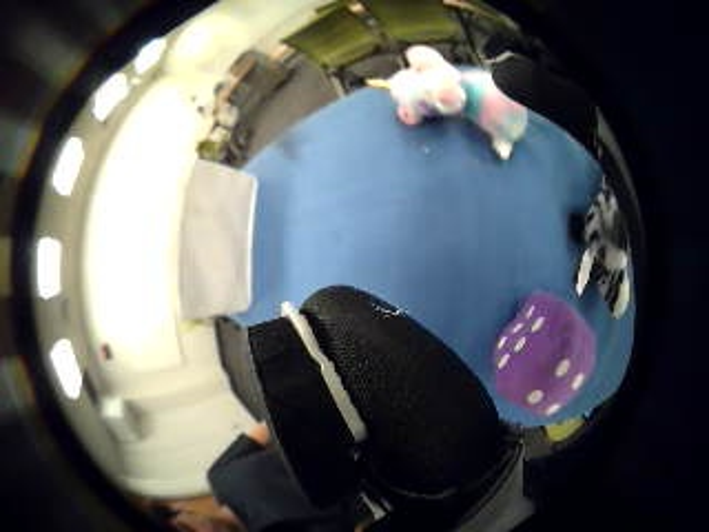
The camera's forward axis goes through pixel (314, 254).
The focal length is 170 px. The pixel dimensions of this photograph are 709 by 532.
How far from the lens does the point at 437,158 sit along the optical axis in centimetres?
14.2

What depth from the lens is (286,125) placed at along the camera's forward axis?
1.50 meters

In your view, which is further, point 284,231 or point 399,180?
point 284,231

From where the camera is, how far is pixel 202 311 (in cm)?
28.3

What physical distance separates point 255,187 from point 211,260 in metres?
0.19

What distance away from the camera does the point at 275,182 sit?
0.33 metres

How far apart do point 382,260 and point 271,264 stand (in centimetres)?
21.0

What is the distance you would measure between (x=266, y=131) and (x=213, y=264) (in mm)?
2144

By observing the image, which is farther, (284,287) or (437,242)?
(284,287)

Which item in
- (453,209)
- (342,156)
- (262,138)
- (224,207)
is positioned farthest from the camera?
(262,138)

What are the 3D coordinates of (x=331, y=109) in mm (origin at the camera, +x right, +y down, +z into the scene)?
(28, -257, 245)

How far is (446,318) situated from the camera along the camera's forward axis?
0.437 ft

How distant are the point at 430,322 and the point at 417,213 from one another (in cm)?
11.1

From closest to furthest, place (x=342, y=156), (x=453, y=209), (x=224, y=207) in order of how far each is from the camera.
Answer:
(x=453, y=209)
(x=342, y=156)
(x=224, y=207)

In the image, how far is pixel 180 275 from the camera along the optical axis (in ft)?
0.85

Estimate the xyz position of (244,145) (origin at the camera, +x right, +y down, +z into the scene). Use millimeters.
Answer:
(-997, -1556, 2067)

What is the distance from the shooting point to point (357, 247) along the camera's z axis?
0.20 m

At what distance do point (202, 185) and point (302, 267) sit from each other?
0.835 feet

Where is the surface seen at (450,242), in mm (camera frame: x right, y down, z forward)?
(129, -11, 136)

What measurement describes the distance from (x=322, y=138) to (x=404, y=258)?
23.1 cm

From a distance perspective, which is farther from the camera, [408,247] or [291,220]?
[291,220]

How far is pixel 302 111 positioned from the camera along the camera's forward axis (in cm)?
137.0

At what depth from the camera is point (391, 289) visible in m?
0.17
